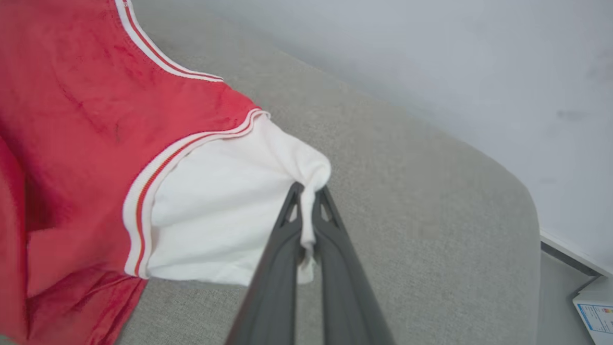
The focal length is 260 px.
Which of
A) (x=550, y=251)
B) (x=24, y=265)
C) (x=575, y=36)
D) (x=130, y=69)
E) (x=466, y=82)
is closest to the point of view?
(x=24, y=265)

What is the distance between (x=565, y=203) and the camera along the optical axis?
510mm

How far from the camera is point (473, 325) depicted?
0.813 feet

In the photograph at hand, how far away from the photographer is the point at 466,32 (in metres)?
0.358

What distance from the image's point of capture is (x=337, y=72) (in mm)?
506

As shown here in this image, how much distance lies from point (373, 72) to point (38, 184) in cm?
48.5

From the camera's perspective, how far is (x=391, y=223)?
0.882 ft

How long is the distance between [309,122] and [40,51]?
0.888ft

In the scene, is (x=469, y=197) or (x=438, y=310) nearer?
(x=438, y=310)

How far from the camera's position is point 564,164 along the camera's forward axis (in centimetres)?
44.6

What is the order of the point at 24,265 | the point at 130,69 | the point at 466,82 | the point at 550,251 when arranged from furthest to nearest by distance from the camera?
the point at 550,251 → the point at 466,82 → the point at 130,69 → the point at 24,265

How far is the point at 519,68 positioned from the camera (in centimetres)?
36.4

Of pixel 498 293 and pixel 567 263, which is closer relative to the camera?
pixel 498 293

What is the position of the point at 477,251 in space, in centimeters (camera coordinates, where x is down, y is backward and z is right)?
(8.8, -28.0, 19.0)

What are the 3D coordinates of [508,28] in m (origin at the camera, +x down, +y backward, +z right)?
(-0.194, -0.333, 0.272)

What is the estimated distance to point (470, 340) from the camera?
9.52 inches

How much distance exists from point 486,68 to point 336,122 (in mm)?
269

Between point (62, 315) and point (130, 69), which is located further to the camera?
point (130, 69)

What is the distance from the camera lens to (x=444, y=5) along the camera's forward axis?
0.346m

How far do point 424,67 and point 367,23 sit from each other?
120 mm

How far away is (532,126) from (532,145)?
4.7cm

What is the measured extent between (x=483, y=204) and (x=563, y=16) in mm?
251

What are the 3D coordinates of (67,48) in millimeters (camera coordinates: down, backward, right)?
(-120, -232, -230)
